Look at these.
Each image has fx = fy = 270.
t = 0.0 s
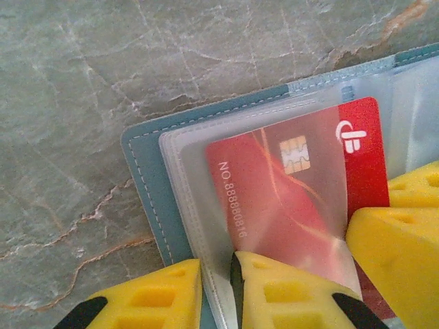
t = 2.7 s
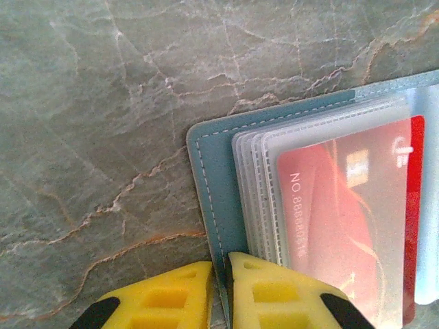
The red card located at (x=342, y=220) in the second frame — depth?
roughly 3.3 in
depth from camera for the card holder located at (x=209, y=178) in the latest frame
roughly 3.3 in
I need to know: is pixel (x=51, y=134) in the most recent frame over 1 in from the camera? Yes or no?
yes
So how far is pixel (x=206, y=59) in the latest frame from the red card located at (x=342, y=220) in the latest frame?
roughly 2.5 in
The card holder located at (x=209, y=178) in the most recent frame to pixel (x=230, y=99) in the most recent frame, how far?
roughly 1.0 in
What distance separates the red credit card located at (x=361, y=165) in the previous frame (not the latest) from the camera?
roughly 3.4 in
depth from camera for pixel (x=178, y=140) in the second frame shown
roughly 3.2 in
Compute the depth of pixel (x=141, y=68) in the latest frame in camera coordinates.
roughly 2.9 in
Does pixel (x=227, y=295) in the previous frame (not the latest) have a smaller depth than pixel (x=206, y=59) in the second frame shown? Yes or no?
no
